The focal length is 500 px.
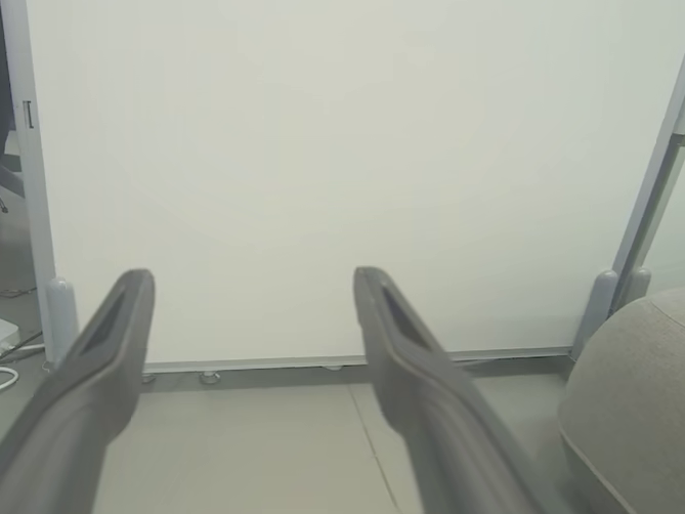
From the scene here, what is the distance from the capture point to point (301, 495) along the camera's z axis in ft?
2.392

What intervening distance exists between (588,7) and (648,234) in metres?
0.440

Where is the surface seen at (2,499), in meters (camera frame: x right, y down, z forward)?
(-0.042, 0.030, 0.056)

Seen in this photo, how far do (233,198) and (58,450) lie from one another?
684mm

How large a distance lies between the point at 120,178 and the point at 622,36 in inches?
30.31

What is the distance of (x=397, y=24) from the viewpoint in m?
0.688

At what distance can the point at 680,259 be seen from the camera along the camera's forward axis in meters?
1.039

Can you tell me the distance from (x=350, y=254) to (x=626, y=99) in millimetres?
497

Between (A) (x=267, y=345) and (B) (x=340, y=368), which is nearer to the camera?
(A) (x=267, y=345)

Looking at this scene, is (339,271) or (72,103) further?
(339,271)

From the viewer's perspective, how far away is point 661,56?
0.831 m

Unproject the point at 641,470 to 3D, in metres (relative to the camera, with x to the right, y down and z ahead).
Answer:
(0.343, 0.247, 0.626)

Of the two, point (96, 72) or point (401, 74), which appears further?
point (401, 74)

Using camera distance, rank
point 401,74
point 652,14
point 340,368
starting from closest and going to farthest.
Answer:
point 401,74 < point 652,14 < point 340,368

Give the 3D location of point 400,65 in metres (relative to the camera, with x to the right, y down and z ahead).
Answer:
(0.081, -0.270, 0.715)

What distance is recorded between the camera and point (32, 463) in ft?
0.201

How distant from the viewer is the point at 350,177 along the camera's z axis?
76.9 centimetres

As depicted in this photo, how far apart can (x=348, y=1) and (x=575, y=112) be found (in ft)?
1.340

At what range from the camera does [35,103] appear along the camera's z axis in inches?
23.39

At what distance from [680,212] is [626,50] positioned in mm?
345

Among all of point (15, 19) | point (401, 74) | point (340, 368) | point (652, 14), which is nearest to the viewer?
point (15, 19)

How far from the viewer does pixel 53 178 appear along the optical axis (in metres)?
0.642

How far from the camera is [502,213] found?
0.875 meters
